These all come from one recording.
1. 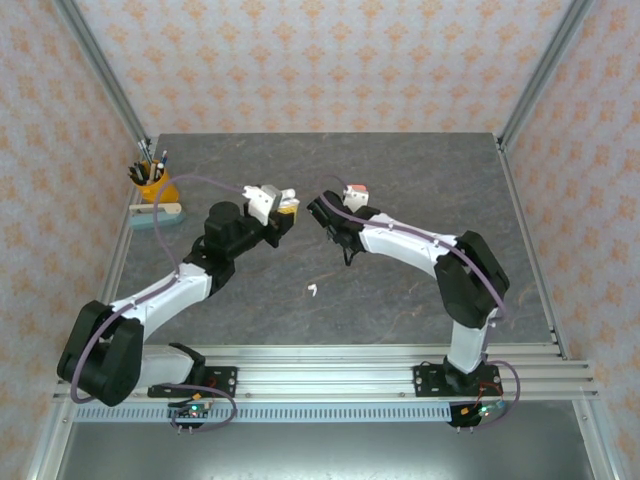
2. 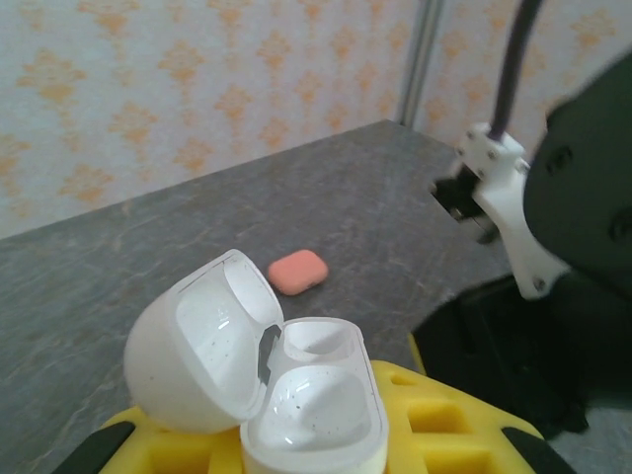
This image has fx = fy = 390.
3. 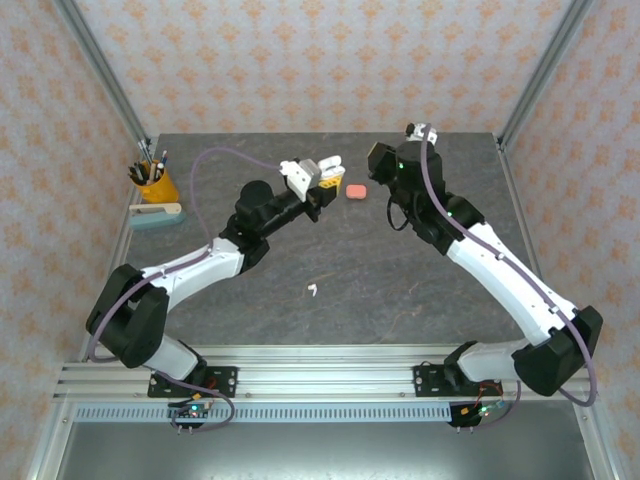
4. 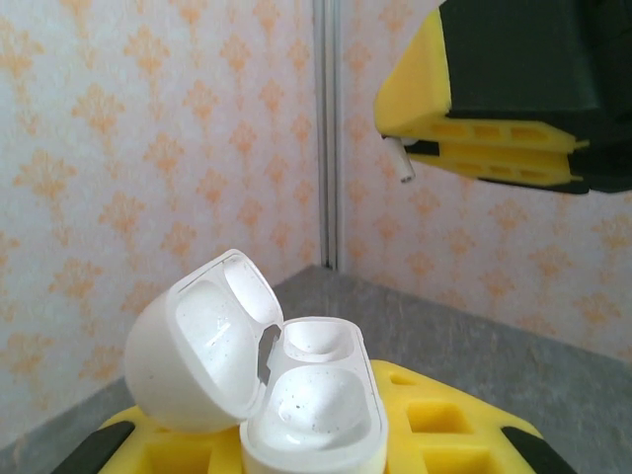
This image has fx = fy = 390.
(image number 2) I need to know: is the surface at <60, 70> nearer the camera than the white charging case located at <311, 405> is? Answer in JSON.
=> {"value": false}
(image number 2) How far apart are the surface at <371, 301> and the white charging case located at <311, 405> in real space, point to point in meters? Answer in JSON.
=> {"value_m": 0.344}
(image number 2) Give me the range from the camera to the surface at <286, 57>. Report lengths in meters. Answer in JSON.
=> {"value_m": 0.575}
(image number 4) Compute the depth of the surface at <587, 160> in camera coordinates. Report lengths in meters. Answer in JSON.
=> {"value_m": 0.126}
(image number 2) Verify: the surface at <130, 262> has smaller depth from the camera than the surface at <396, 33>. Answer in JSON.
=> {"value": true}
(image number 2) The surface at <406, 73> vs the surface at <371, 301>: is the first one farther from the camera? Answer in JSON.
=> {"value": true}
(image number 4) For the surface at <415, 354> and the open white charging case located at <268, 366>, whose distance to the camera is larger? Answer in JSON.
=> {"value": "surface at <415, 354>"}
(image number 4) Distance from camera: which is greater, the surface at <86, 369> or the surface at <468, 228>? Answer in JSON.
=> {"value": "surface at <468, 228>"}
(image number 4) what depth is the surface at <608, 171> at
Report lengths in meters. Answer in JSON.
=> {"value_m": 0.122}
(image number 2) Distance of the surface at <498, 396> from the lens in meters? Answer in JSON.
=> {"value_m": 0.154}
